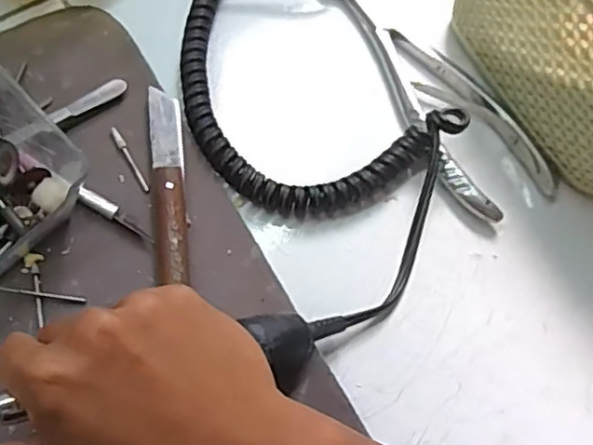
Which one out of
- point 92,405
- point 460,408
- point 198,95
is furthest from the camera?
point 198,95

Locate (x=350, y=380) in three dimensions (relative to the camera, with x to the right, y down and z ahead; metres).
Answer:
(0.026, 0.078, 0.303)

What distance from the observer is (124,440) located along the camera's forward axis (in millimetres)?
192

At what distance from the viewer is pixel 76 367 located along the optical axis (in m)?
0.19

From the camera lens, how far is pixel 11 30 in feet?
1.17

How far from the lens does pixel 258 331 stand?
0.876 feet

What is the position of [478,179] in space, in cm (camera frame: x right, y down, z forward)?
(9.3, -2.0, 36.2)

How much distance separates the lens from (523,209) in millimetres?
360

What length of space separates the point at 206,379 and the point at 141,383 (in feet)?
0.08

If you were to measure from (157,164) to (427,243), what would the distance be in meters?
0.15

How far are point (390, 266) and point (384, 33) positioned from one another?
0.14 metres

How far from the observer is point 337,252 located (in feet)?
1.09

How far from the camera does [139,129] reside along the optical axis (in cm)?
34.1

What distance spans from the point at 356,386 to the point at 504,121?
169 mm

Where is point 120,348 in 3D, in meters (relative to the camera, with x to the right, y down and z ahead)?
(-0.060, 0.043, 0.199)

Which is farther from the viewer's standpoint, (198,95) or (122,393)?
(198,95)

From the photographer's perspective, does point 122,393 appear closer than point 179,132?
Yes

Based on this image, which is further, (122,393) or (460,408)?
(460,408)

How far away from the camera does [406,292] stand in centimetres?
32.9

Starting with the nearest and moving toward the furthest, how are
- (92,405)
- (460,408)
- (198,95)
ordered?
(92,405)
(460,408)
(198,95)

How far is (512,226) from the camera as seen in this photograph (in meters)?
0.35

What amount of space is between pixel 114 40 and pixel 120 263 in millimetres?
140

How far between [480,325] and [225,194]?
14.6 centimetres
